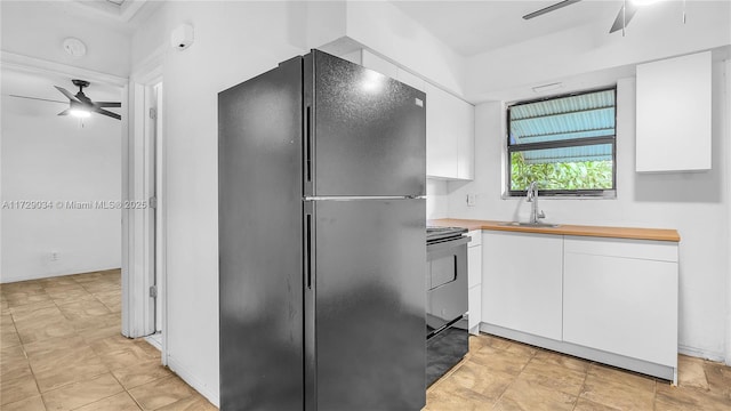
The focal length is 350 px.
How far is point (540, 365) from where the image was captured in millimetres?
2373

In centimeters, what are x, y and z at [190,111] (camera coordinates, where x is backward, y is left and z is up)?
(-206, 104, 56)

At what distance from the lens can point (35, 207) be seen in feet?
16.0

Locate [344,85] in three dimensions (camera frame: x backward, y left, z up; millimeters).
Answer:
(-1288, 78, 447)

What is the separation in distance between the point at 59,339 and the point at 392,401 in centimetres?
290

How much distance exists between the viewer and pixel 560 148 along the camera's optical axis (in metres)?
3.24

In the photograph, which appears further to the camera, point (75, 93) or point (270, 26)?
point (75, 93)

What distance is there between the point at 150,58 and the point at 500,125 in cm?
304

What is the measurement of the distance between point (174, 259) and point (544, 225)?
9.48 feet

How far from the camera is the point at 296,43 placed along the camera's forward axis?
6.89ft

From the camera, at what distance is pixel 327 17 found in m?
2.03

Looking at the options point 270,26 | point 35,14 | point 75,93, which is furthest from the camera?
point 75,93

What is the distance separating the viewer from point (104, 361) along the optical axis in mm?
2441

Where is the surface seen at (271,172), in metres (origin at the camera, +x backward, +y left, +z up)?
(-1.34, 0.36, 0.13)

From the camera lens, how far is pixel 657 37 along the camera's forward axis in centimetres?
241

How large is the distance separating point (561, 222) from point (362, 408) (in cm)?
260

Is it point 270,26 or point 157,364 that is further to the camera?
point 157,364

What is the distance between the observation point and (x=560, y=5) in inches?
74.9

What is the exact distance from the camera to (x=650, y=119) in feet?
8.06

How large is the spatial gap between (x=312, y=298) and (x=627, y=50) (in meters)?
2.86

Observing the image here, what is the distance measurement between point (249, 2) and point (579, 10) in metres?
2.27

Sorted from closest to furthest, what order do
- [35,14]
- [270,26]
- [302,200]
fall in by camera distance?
[302,200], [270,26], [35,14]

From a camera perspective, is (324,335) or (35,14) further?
(35,14)
